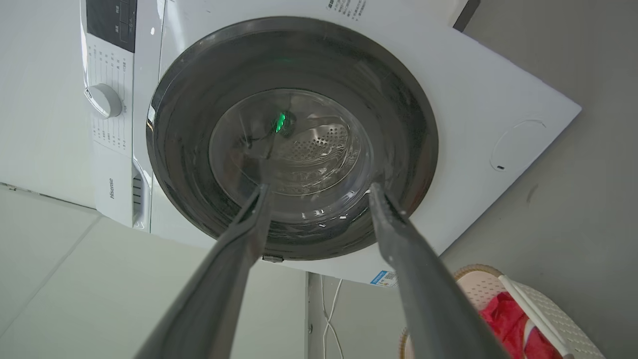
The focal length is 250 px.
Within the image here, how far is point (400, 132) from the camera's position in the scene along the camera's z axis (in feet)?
1.281

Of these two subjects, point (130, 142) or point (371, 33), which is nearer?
point (371, 33)

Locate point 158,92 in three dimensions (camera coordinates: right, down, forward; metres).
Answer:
(-0.229, -0.121, 0.350)

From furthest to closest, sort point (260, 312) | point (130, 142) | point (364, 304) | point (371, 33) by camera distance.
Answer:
point (260, 312) → point (364, 304) → point (130, 142) → point (371, 33)

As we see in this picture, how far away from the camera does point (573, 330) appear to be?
32.8 cm

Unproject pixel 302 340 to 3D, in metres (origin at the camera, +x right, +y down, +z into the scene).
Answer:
(-0.073, 0.849, 1.239)

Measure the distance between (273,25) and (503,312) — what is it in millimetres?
607

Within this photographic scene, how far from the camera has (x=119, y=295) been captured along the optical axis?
105.7 cm

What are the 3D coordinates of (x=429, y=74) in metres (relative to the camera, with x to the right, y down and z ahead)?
(0.179, -0.161, 0.383)

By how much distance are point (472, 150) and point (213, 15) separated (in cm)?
49.4

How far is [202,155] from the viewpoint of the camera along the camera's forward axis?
0.430m

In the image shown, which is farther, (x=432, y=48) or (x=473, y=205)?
(x=473, y=205)

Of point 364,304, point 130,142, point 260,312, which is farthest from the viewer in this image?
point 260,312

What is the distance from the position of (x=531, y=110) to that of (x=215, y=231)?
2.155 ft

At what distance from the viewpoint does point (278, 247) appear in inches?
21.77

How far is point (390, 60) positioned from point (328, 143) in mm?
190

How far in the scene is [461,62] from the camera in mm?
376

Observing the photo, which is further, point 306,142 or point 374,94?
point 306,142

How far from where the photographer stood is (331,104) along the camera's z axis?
0.391 m

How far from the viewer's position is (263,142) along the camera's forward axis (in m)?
0.465

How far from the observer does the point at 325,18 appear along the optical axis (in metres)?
0.334

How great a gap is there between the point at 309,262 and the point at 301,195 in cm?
19.1

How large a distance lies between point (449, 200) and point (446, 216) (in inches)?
1.94
